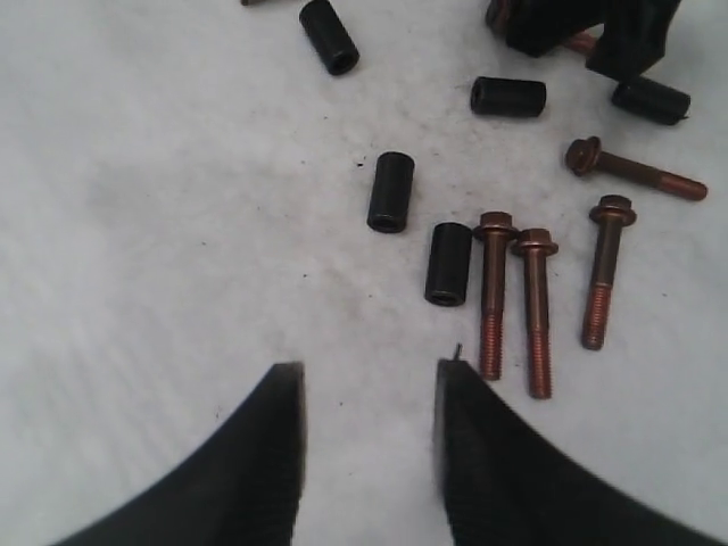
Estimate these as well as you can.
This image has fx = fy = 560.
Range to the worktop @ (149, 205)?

about 238 millimetres

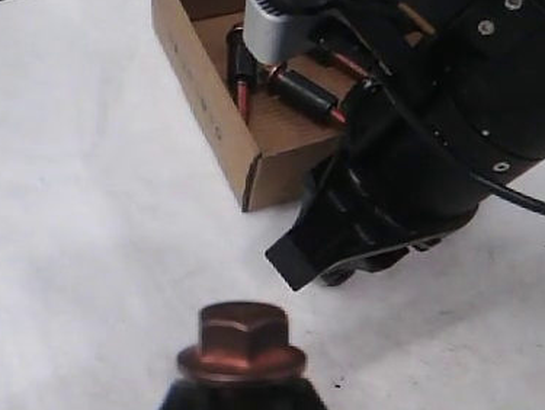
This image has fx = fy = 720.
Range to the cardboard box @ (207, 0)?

about 451 millimetres

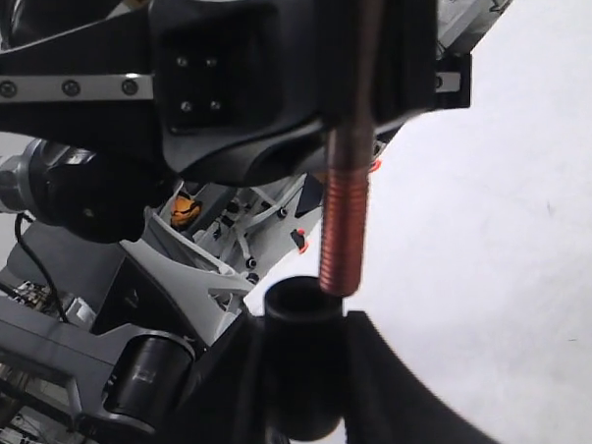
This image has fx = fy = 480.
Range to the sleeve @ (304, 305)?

about 108 millimetres

